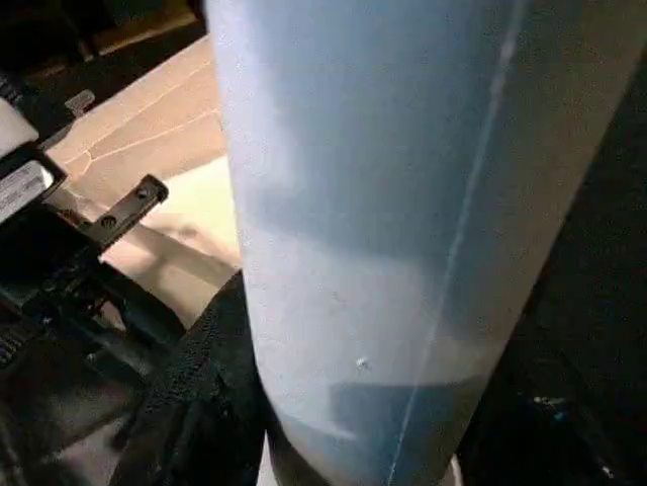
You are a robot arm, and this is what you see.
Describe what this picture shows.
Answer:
A large, pale blue-white tube-like object fills the centre of the view, with black mechanical parts to the left and dark surroundings on the right.
Say the depth of the spot at 512,150.
Answer:
~4.0 cm
distance from the spot at 225,313 to the spot at 446,308?
Answer:
~4.6 cm
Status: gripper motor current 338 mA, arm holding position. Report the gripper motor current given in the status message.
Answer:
The gripper motor current is 338 mA.
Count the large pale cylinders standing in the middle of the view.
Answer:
Just one
is the spot at 496,201 closer than 8 cm to the camera
(yes/no)
Answer:
Yes
How distant is the tube at 403,204 from the spot at 296,180?
Answer:
~1.2 cm
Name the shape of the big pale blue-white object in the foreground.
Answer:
Roughly a cylinder
